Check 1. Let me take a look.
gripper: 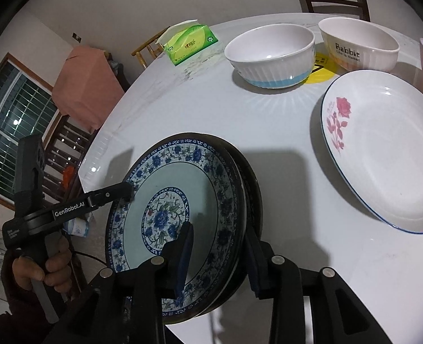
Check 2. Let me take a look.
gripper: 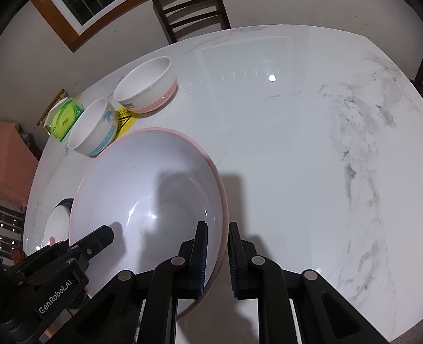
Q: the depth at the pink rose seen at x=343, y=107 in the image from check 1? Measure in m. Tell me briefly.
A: Its depth is about 0.127 m.
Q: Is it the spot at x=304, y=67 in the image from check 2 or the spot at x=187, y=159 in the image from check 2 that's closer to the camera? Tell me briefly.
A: The spot at x=187, y=159 in the image from check 2 is nearer.
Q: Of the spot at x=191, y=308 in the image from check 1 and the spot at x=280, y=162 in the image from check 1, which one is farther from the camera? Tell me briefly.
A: I'd go with the spot at x=280, y=162 in the image from check 1.
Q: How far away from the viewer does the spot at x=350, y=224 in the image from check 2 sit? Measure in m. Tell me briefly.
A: Maybe 0.129 m.
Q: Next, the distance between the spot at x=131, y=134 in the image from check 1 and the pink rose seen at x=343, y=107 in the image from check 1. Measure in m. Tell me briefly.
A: Roughly 0.369 m in a straight line.
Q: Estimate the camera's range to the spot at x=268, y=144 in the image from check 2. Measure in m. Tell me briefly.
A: I'd say 0.193 m.
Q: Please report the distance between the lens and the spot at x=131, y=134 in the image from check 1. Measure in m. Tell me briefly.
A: Roughly 0.341 m from the viewpoint.
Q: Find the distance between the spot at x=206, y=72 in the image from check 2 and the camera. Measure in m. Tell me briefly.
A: Looks like 0.293 m.
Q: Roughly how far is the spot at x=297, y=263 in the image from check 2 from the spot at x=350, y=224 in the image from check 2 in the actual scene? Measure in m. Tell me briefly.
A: Around 0.069 m, point to point.
